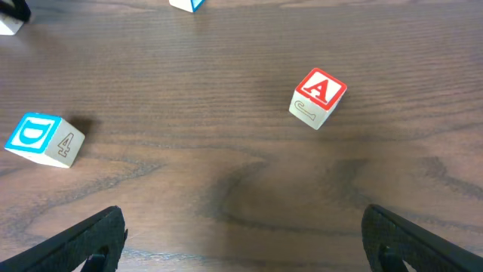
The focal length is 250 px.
**Question:** How far is the block seen at 46,140 laterally from where the fingertips are?
**Answer:** For the block seen at 46,140: 13.4 cm to the left.

**Question:** Distance the end effector must still advance to draw even with the block seen at 46,140?
**Answer:** That'd be 7.9 cm.

